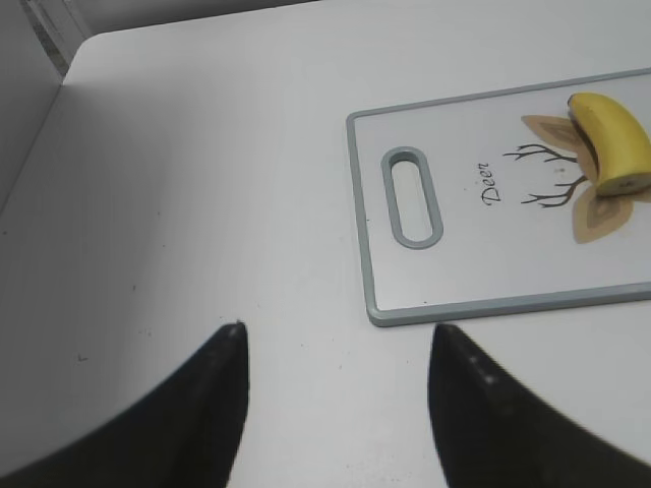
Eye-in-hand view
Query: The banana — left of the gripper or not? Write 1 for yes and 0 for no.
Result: 0
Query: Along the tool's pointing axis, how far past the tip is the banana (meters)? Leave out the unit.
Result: 0.287
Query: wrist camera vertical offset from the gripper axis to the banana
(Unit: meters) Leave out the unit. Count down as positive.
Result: -0.003
